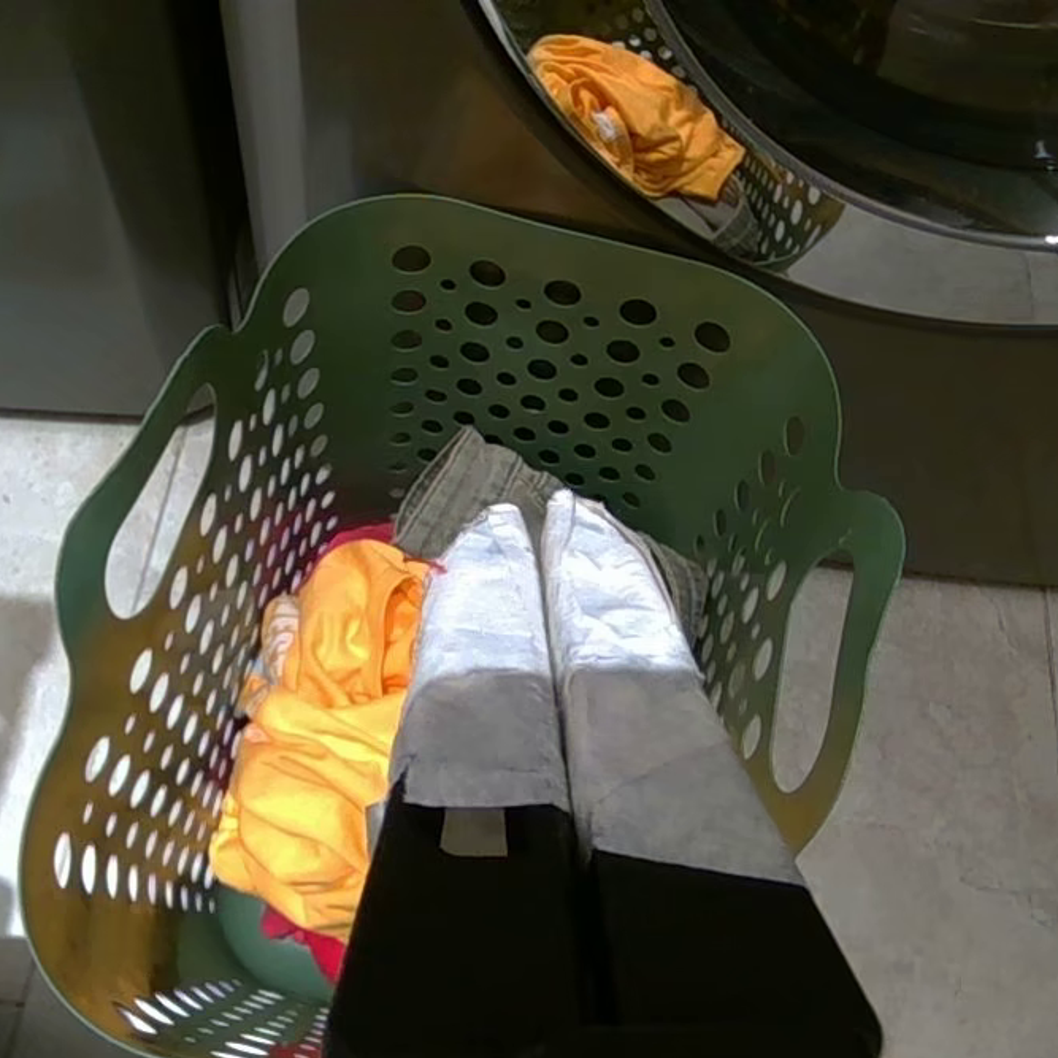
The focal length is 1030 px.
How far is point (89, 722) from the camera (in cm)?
41.5
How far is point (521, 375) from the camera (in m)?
0.567
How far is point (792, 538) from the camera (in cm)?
46.9
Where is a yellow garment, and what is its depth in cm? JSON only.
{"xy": [321, 716], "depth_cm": 51.4}
